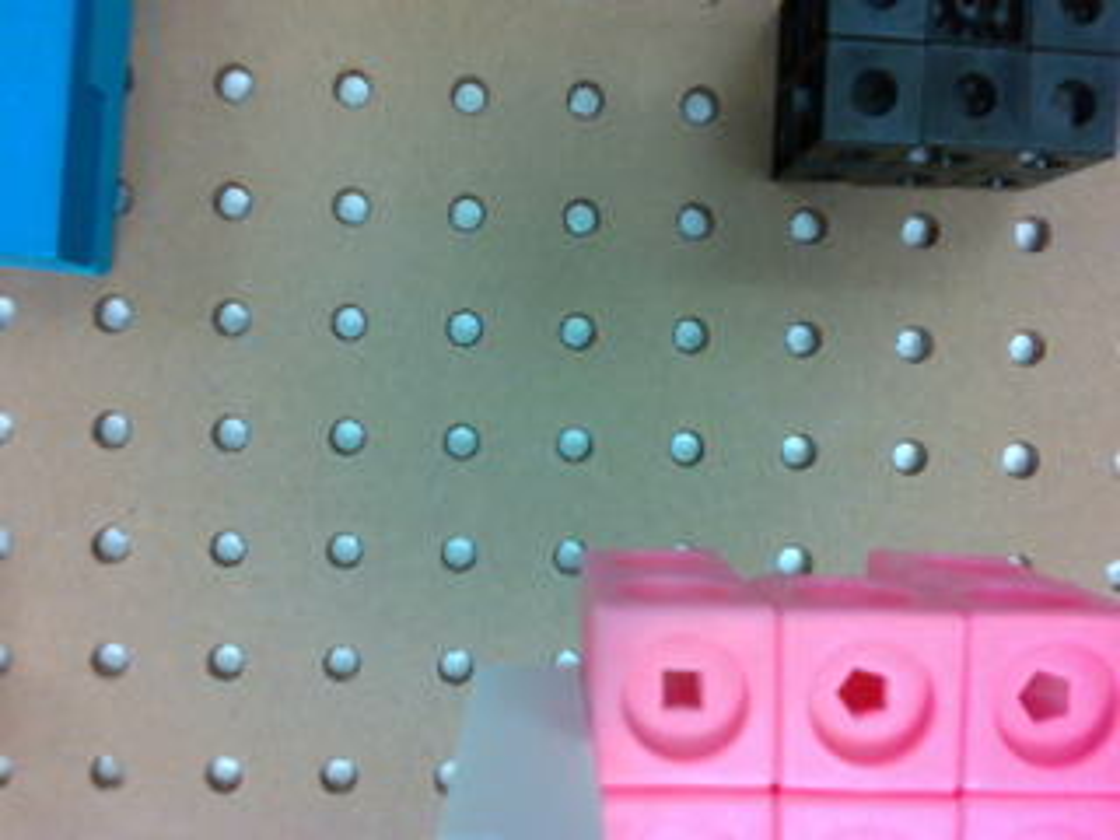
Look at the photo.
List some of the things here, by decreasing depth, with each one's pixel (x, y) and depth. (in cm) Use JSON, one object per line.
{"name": "black plastic cube block", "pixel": [974, 106], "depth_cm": 20.7}
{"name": "black plastic cube block", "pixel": [855, 103], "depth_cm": 20.4}

